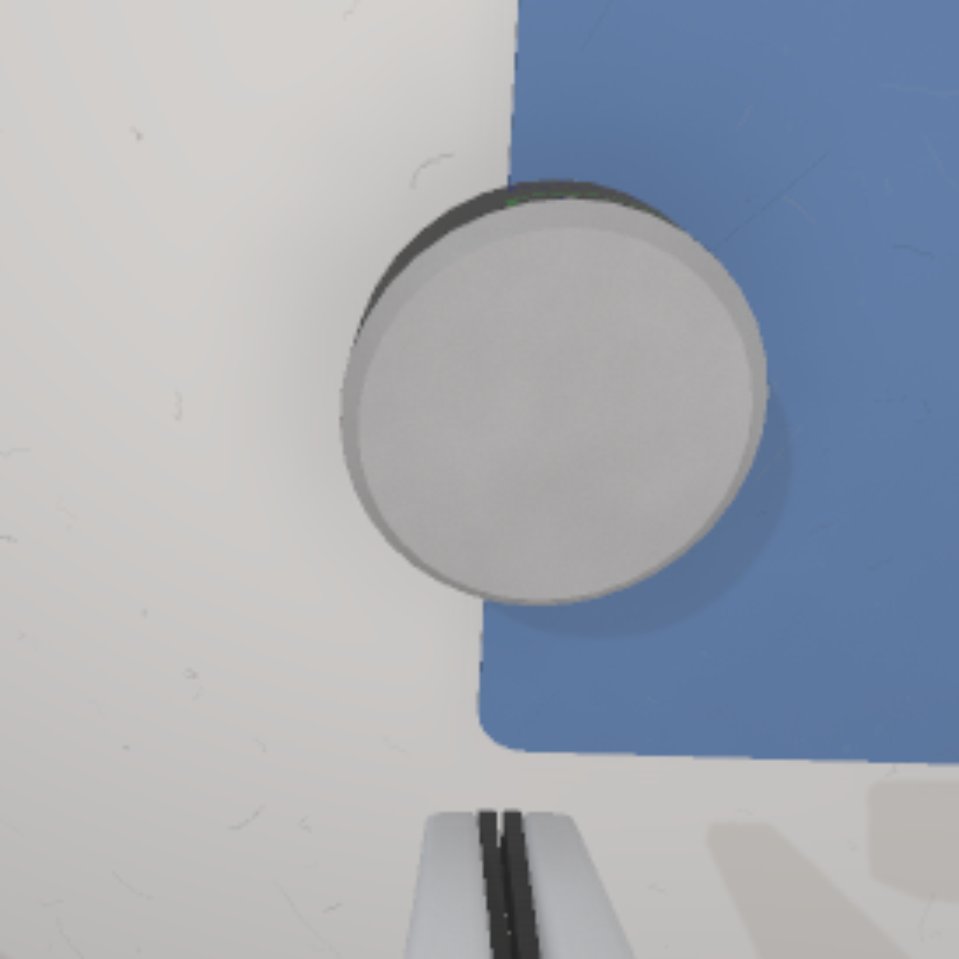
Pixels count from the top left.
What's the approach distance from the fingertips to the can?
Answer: Close to 9.0 centimeters.
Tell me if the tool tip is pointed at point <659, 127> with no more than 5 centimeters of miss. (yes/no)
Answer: No
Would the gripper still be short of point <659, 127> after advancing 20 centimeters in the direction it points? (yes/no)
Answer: No
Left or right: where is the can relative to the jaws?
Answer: Right for the can.
